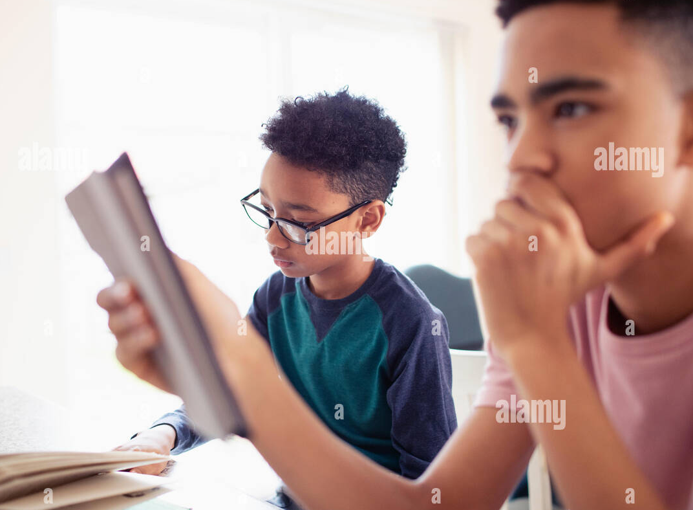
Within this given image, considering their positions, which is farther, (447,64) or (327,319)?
(447,64)

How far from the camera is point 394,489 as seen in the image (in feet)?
2.20

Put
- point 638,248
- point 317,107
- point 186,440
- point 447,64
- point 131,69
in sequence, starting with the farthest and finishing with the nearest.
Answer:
point 447,64
point 131,69
point 317,107
point 186,440
point 638,248

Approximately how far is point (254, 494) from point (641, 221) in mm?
625

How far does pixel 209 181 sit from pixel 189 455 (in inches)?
86.9

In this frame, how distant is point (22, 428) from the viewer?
1060 mm

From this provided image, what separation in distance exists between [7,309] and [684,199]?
8.10 ft

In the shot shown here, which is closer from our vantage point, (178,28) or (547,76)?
(547,76)

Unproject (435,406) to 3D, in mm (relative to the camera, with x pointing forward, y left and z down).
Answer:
(1010, -150, 255)

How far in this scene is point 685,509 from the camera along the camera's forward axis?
2.01 ft

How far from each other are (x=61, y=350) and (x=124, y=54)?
1.33 meters

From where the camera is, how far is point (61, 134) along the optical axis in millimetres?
2554

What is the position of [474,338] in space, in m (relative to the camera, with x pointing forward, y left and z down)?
(2.10, -0.44, 0.29)

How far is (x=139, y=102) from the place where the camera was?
278 centimetres

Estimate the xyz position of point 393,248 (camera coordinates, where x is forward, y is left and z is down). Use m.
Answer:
(3.73, -0.29, -0.04)

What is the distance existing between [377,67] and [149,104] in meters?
1.43

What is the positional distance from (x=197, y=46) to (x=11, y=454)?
8.90 ft

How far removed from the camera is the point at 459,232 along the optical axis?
13.1 ft

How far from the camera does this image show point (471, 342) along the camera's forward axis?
2098mm

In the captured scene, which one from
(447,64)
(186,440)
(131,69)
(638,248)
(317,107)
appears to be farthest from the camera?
(447,64)

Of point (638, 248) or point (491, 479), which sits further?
point (491, 479)

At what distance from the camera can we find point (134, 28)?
2757 mm

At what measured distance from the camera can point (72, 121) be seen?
8.53 feet
